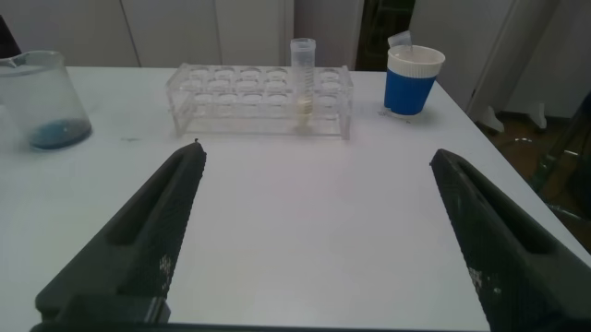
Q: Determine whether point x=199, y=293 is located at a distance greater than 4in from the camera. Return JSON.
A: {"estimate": true}
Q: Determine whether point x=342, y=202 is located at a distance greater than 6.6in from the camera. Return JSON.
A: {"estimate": true}
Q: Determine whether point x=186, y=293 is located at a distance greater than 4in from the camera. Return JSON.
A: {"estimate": true}
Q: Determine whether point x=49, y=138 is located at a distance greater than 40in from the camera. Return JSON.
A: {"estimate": false}
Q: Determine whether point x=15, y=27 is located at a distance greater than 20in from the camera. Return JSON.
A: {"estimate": true}
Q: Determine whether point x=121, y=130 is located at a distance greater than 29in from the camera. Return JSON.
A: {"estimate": false}
